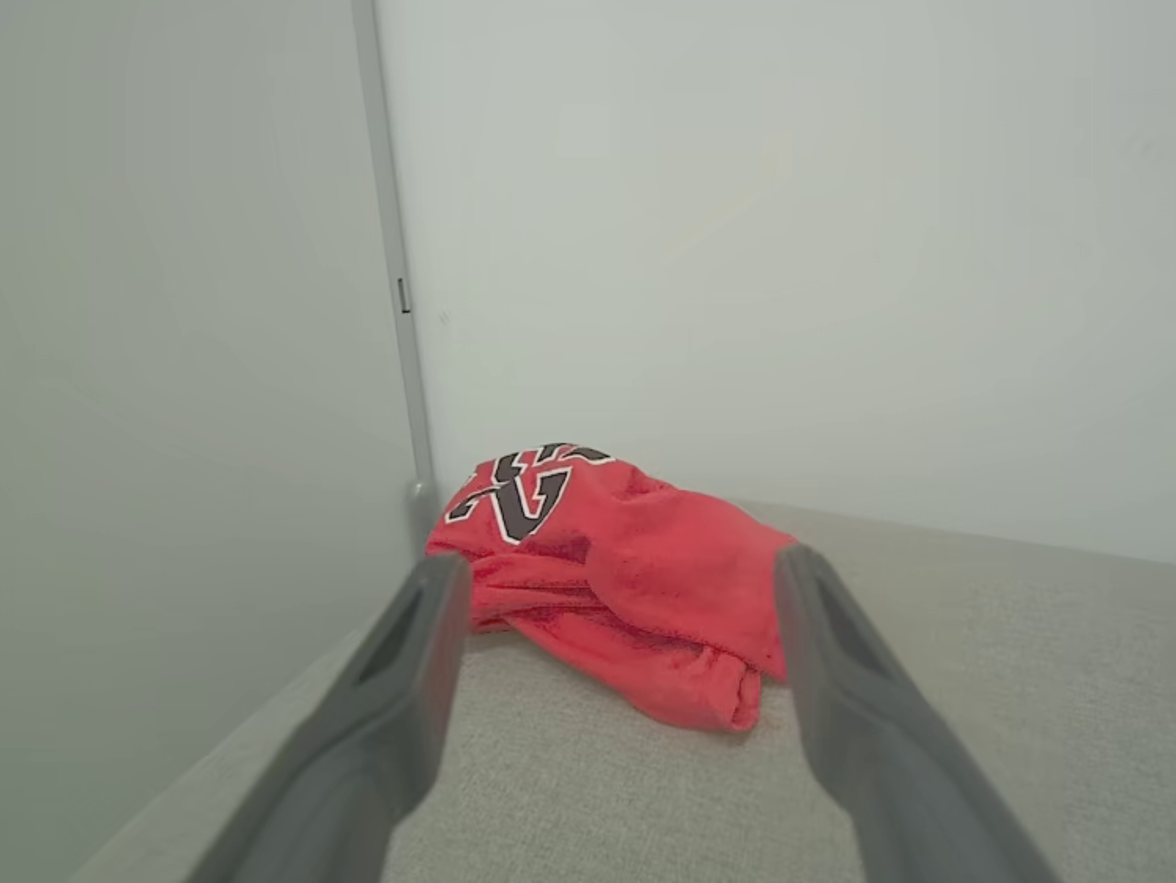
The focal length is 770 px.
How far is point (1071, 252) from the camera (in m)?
0.603
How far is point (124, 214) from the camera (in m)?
0.543
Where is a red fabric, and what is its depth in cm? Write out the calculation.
Position in the image: (622, 563)
Opposite edges: (577, 667), (667, 484)
Size in the image = √((667 − 577)² + (667 − 484)²) = 204 px
Real size ≈ 10.4 cm
Distance from the camera = focal length × real size ÷ size in the image = 770 × 10.4 ÷ 204 = 39.3 cm
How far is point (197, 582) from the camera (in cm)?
64.9
